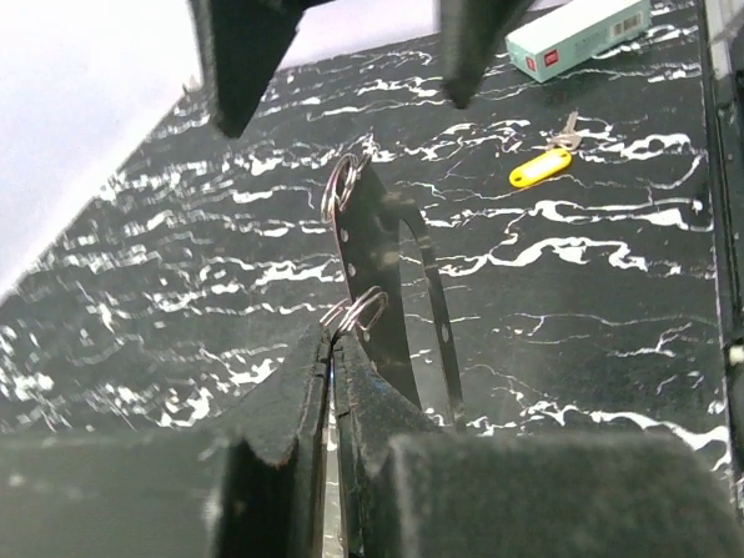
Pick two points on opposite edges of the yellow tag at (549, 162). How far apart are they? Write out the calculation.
Actual size ≈ 4.9 cm
Edge pixels: (512, 183), (569, 152)
Size in the image = √((569 − 512)² + (183 − 152)²) = 65 px
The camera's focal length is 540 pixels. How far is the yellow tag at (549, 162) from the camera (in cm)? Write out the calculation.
Distance from the camera = focal length × actual size / size in the image = 540 × 4.9 / 65 = 40.7 cm
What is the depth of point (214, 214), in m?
0.57
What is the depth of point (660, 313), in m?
0.30
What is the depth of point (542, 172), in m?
0.41
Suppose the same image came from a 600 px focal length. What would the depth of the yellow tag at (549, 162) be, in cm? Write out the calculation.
Distance from the camera = focal length × actual size / size in the image = 600 × 4.9 / 65 = 45.2 cm
